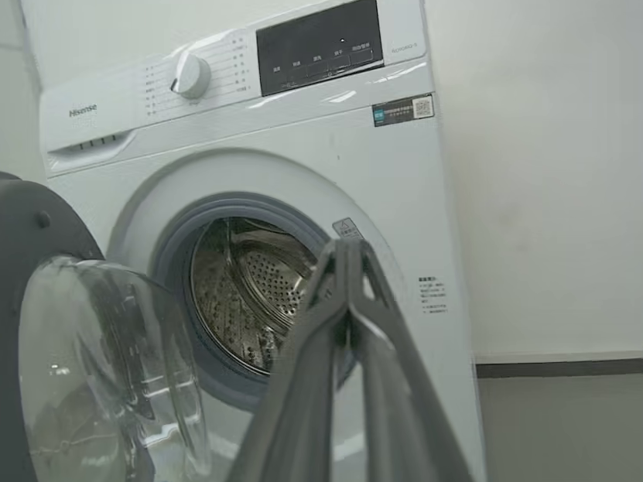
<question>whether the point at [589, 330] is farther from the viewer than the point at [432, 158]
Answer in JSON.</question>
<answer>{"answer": true}</answer>
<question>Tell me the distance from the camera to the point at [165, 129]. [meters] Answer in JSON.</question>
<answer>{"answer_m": 0.518}</answer>
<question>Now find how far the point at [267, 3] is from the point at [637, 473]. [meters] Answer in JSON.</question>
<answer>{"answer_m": 1.325}</answer>
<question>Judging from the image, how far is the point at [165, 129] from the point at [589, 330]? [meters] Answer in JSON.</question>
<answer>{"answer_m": 1.075}</answer>
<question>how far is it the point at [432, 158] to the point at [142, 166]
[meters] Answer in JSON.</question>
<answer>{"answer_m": 0.394}</answer>
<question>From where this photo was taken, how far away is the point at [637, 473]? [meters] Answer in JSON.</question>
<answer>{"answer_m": 0.680}</answer>
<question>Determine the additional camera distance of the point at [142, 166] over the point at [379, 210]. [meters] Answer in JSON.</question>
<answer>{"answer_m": 0.101}</answer>
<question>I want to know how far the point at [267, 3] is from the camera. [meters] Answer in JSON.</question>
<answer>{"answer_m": 0.977}</answer>
